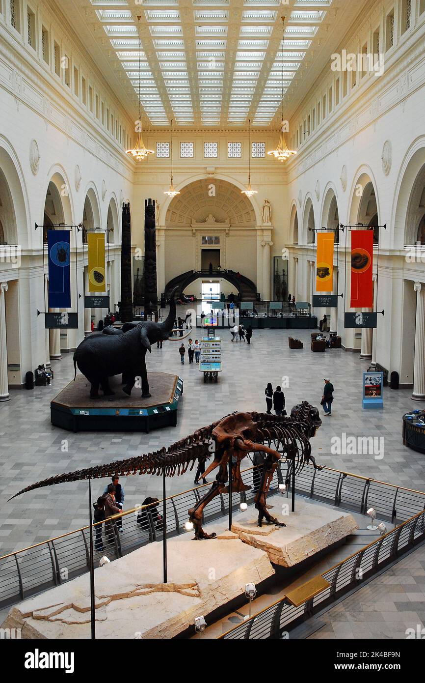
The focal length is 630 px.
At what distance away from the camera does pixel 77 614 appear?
665cm

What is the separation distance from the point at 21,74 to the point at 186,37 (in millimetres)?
9251

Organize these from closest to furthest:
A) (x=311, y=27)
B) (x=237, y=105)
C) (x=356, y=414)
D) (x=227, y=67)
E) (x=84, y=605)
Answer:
(x=84, y=605)
(x=356, y=414)
(x=311, y=27)
(x=227, y=67)
(x=237, y=105)

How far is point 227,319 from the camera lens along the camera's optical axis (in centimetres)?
3519

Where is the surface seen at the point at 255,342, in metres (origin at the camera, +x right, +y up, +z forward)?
(2.00, -0.06, 29.17)

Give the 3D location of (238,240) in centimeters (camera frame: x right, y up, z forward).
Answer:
(187, 736, 4606)

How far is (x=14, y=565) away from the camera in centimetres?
780

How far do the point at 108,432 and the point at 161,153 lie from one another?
31.2 m

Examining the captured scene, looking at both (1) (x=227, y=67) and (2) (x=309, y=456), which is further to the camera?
(1) (x=227, y=67)

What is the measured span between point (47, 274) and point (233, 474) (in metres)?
13.7

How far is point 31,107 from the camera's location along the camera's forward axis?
18891mm

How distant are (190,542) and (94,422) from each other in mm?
7287

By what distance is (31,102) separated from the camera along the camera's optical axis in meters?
18.8

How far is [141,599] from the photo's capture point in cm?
700

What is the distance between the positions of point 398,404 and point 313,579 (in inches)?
430

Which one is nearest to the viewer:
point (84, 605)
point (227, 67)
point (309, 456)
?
point (84, 605)

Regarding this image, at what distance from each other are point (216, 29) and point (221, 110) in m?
13.3

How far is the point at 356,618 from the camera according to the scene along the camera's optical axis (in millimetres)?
7180

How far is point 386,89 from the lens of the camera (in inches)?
767

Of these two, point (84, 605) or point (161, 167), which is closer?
point (84, 605)

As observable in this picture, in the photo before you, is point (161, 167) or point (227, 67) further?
point (161, 167)

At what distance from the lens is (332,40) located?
2477cm

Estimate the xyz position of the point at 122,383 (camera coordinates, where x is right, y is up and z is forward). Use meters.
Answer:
(-2.34, -1.09, 16.48)
